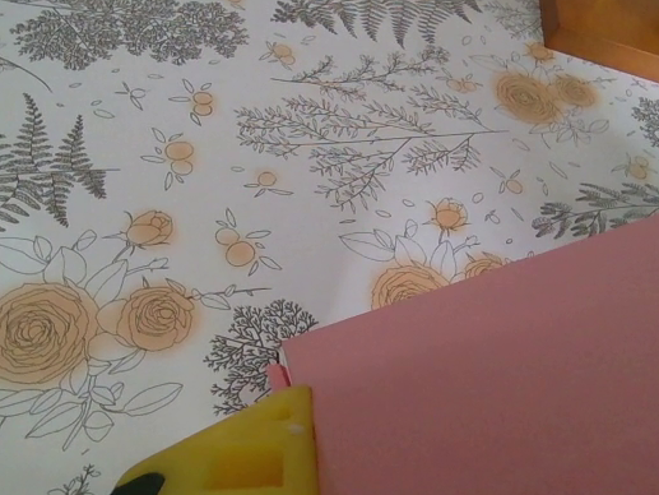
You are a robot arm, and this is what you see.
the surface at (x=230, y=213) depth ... 21.9 centimetres.
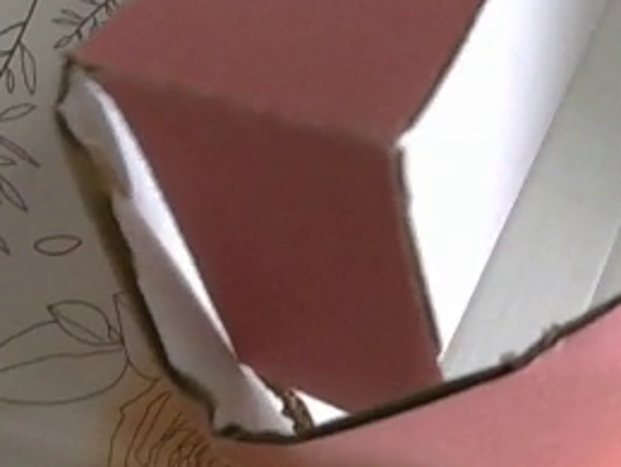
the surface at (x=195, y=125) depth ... 6.7 centimetres.
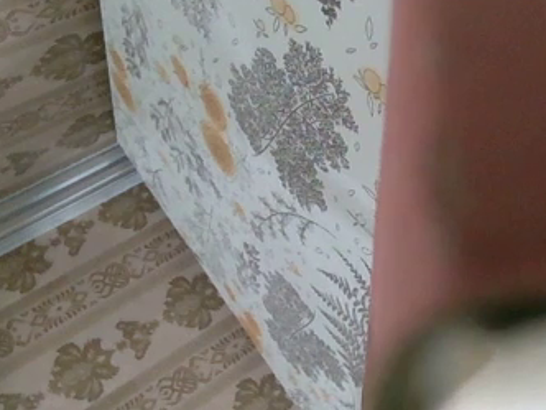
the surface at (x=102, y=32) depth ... 57.4 centimetres.
